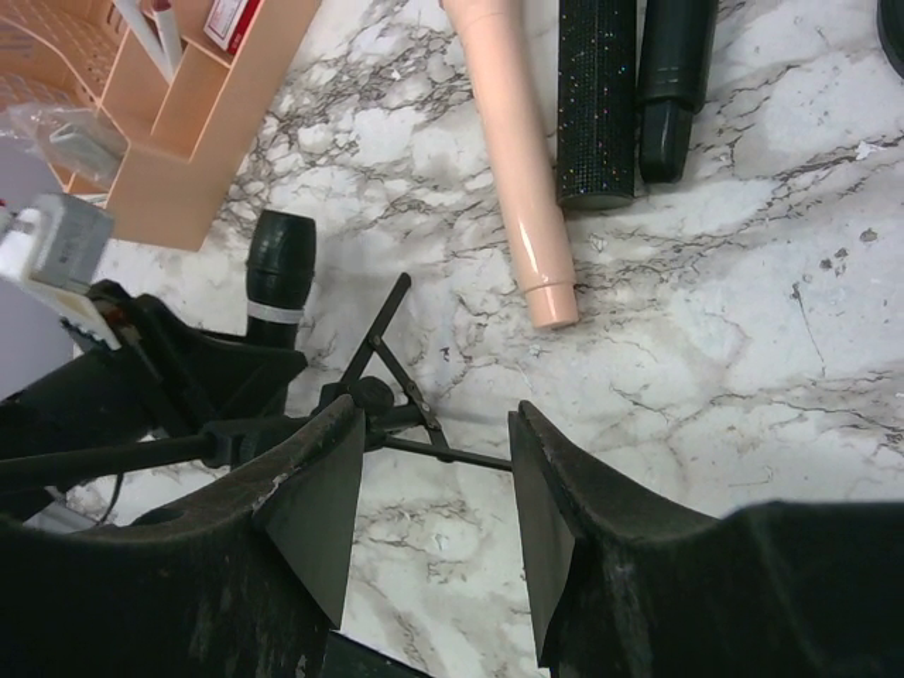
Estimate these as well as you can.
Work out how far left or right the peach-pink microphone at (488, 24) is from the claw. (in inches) 1.0 inches to the right
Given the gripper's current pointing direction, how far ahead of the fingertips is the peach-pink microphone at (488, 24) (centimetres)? about 24.4 centimetres
